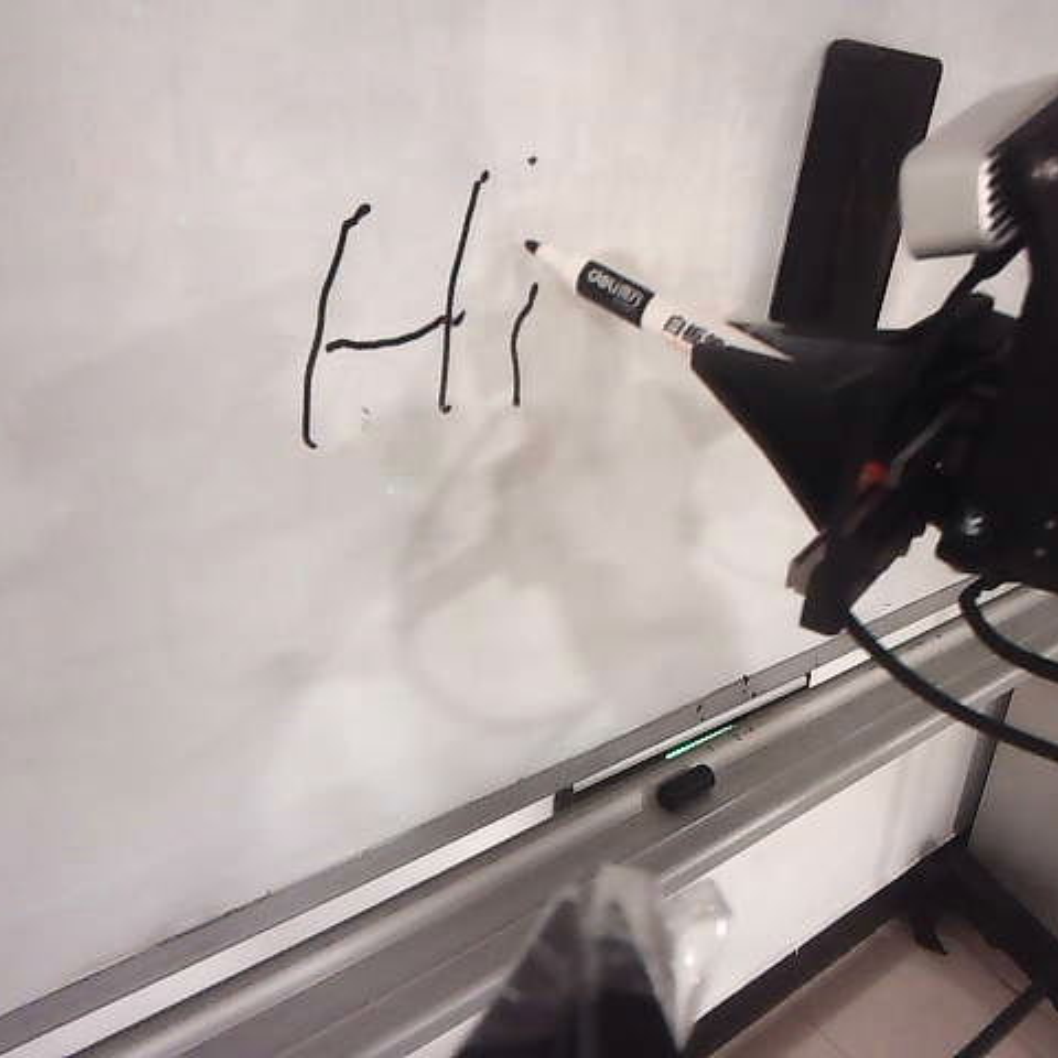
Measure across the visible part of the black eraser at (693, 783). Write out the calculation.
Real span ≈ 3.4 cm
Endpoints: (660, 801), (713, 774)
Apparent span = √((713 - 660)² + (801 - 774)²) = 59 px
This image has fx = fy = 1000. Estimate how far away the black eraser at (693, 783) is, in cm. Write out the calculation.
Depth = focal length × real span / apparent span = 1000 × 3.4 / 59 = 57.6 cm
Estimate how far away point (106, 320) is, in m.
0.280
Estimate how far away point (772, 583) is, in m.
0.571
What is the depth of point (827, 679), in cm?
65.2
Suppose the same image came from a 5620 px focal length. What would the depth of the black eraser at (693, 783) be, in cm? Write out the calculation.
Depth = focal length × real span / apparent span = 5620 × 3.4 / 59 = 323.9 cm
